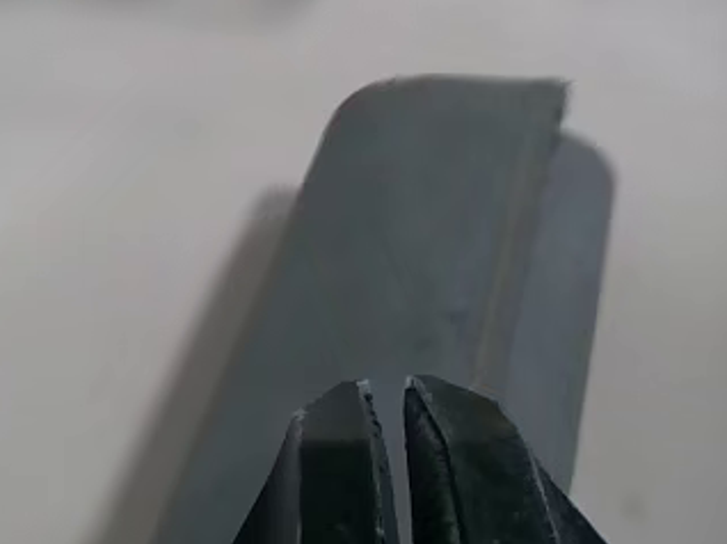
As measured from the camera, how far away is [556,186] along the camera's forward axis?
181 mm

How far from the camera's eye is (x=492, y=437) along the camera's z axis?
3.06 inches

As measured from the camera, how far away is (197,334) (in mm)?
192

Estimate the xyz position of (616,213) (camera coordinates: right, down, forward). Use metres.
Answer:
(0.060, -0.014, 0.219)

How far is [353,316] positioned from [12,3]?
0.589ft

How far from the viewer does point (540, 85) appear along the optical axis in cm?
18.9

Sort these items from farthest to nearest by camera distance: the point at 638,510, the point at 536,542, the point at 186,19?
the point at 186,19 → the point at 638,510 → the point at 536,542

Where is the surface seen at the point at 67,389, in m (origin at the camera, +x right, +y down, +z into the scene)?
(-0.061, 0.024, 0.180)

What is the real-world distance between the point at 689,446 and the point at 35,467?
0.13 meters

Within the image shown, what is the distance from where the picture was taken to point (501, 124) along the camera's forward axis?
18.2 cm

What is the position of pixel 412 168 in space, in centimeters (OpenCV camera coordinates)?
(0.9, -2.0, 17.5)

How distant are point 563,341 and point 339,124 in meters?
0.06

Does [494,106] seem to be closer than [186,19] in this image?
Yes

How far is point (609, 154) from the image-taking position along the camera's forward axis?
233 mm

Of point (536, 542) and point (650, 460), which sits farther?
point (650, 460)

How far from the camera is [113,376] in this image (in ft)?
0.60

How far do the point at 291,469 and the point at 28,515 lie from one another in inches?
4.24

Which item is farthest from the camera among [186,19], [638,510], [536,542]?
[186,19]

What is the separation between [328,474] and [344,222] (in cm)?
9.8

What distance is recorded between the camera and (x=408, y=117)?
185mm

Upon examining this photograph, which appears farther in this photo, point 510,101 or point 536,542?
point 510,101

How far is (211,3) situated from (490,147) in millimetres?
131

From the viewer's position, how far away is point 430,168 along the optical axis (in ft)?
0.57
